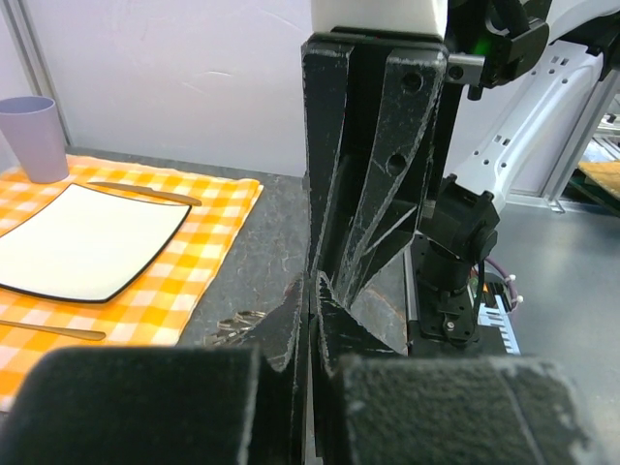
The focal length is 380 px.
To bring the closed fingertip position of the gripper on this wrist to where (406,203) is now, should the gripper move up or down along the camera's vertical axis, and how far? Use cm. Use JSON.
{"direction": "up", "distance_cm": 3.2}

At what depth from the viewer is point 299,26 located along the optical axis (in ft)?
2.038

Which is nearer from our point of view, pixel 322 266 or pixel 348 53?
pixel 348 53

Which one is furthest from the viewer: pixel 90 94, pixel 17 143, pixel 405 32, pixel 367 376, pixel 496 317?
pixel 90 94

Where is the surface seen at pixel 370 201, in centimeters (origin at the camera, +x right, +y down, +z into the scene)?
(2.3, -1.4, 15.7)

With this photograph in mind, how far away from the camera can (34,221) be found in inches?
21.38

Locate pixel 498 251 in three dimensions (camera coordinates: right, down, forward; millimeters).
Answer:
(287, 28, 593)

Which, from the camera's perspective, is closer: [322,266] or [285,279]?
[322,266]

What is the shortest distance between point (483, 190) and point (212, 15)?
1.720ft

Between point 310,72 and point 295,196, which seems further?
point 295,196

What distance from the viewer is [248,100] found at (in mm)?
705

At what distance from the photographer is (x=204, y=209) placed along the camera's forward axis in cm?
61.9

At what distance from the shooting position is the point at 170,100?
726 mm

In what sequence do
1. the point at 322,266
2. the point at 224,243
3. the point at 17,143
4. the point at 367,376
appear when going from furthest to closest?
the point at 17,143, the point at 224,243, the point at 322,266, the point at 367,376

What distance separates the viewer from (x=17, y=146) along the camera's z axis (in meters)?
0.606

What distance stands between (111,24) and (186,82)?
15.3 centimetres

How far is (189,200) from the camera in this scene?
635 mm

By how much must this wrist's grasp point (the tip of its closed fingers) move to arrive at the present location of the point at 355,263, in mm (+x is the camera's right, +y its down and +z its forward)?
(19, -6, 16)

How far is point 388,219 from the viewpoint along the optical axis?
0.166 m

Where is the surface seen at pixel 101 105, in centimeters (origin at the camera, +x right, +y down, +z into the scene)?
(-42.9, -25.8, 75.3)

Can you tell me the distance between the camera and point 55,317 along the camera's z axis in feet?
1.400

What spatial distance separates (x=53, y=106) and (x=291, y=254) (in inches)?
18.00

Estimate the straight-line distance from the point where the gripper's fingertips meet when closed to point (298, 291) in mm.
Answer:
26

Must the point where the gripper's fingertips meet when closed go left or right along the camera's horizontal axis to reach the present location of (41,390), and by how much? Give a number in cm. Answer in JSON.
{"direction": "left", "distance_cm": 2.2}

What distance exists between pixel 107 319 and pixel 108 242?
0.133 meters

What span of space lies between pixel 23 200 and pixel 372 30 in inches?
26.37

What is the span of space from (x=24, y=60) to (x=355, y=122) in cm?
82.4
